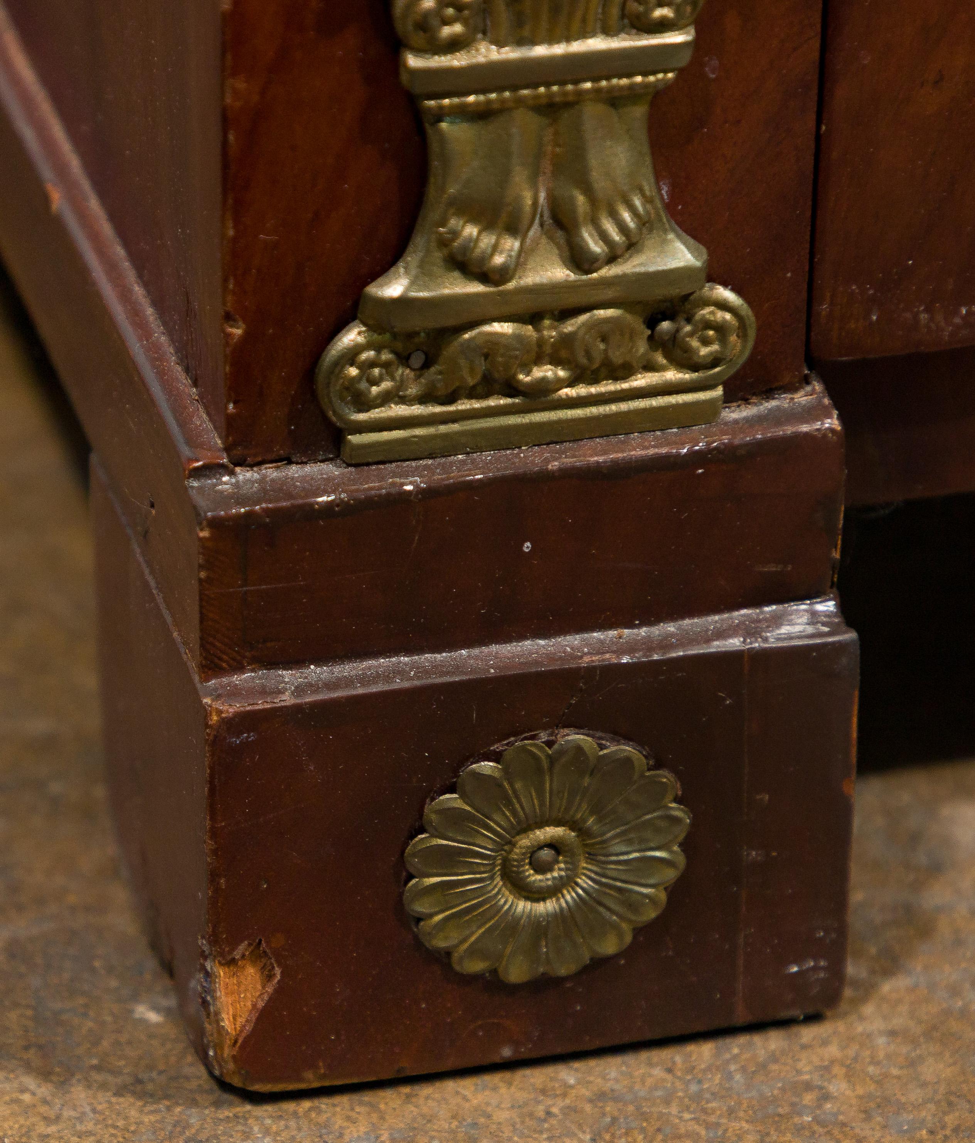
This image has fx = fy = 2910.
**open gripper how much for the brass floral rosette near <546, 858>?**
5.1 cm

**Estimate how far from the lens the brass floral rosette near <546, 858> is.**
51.1 cm

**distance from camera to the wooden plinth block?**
49.7 cm

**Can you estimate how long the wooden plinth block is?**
12.8 cm

